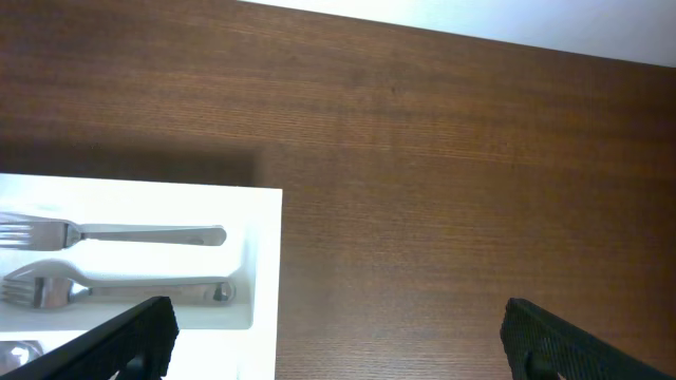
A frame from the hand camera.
For alignment with the fork at x=36, y=235, is a left correction of the hand required?
Answer: Yep.
Range to the fork at x=36, y=235 (centimeters)?
Answer: 29.5
